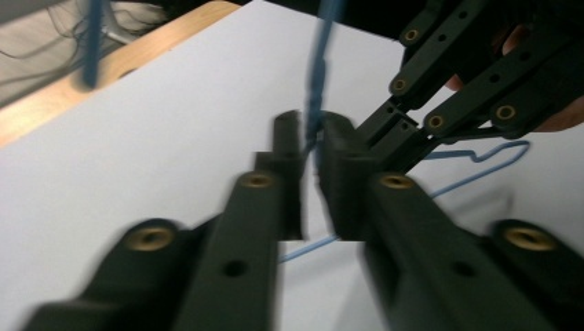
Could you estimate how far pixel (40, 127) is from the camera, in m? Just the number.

0.324

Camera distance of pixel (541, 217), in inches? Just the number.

9.5

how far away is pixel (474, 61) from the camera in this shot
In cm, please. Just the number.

12.5

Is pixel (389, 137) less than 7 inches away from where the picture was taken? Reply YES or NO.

YES

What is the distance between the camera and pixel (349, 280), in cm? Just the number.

21.4

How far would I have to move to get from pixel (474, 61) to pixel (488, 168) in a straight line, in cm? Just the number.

18.7

